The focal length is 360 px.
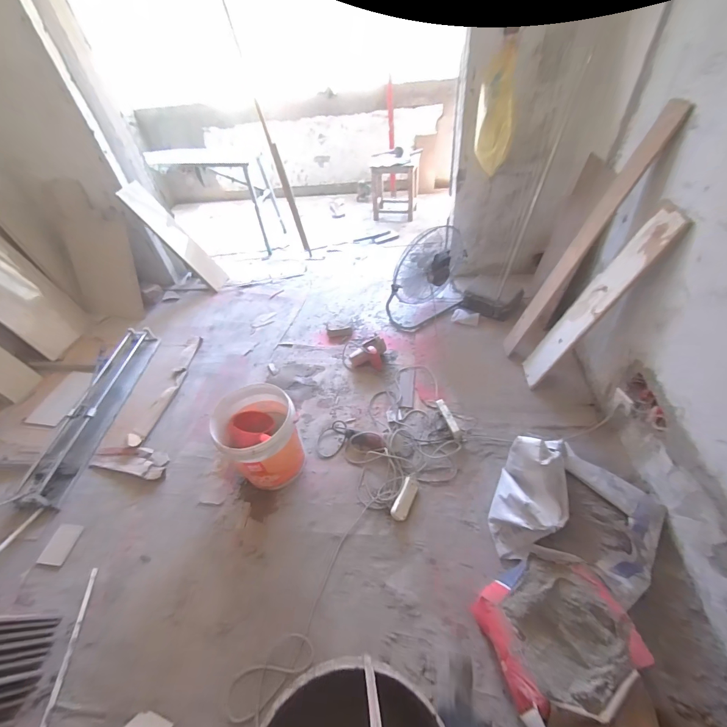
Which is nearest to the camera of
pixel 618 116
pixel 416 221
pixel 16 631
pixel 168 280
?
pixel 16 631

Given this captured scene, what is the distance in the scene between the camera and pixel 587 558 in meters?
1.11

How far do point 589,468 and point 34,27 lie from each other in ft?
9.16

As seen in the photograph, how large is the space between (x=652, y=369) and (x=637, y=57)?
3.385 ft

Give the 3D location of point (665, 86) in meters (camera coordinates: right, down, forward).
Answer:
(0.907, -0.832, 1.072)

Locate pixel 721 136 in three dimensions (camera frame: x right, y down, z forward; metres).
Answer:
(0.911, -0.577, 0.909)

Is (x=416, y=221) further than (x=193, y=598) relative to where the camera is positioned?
Yes

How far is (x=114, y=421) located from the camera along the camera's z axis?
160.5 cm

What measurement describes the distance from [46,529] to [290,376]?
3.546 feet

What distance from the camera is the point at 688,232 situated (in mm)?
1020

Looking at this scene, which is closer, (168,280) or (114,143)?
(114,143)

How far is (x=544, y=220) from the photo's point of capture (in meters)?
1.72

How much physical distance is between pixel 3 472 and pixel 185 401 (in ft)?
2.55

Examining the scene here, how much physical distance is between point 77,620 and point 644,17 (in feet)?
8.57

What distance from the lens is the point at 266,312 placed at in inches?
84.56

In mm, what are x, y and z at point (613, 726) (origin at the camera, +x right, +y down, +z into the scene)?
(629, 914, 899)

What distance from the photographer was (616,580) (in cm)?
104.5

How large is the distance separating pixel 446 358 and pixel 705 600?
45.82 inches

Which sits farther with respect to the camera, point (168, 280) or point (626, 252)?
point (168, 280)

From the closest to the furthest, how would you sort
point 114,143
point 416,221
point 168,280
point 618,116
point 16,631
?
point 16,631, point 618,116, point 114,143, point 168,280, point 416,221

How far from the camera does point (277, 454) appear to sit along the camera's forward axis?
50.72 inches

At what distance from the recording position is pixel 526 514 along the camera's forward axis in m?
1.13

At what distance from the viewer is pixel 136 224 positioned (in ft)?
6.83
